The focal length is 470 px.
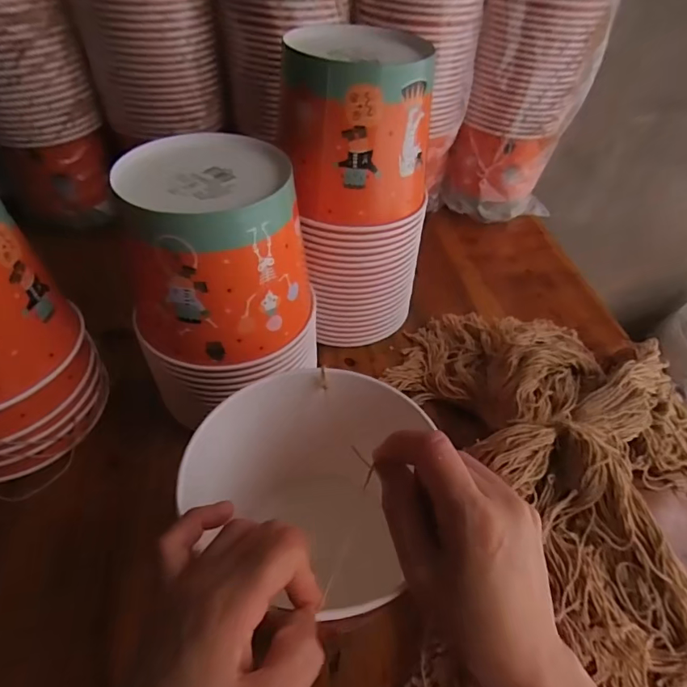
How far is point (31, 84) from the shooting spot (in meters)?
0.55

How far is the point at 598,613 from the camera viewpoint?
1.024 ft

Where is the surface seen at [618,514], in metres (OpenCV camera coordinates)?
(0.204, 0.127, 0.352)

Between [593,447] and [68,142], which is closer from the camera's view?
[593,447]

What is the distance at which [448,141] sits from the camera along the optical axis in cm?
66.6

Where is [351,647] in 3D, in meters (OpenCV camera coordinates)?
(0.006, 0.219, 0.342)

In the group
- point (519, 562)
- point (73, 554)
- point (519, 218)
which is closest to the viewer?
point (519, 562)

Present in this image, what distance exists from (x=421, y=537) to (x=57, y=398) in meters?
0.34

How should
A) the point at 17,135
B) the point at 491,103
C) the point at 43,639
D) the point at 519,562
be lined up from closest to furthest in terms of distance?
1. the point at 519,562
2. the point at 43,639
3. the point at 17,135
4. the point at 491,103

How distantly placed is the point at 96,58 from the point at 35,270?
0.34 meters

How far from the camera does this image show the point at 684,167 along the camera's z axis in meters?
0.92

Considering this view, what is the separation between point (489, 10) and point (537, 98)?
12.6 cm

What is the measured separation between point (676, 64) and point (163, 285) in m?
0.90

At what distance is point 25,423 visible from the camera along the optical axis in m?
0.40

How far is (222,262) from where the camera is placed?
0.33 meters

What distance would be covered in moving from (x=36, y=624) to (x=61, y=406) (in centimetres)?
16.9

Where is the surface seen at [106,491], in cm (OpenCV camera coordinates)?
(-20.5, 12.7, 40.9)

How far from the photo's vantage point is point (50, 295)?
391 mm

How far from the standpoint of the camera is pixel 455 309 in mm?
595

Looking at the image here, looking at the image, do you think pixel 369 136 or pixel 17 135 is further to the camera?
pixel 17 135

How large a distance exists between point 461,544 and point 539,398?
0.25 metres

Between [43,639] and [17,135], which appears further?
[17,135]

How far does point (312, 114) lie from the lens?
0.40 meters
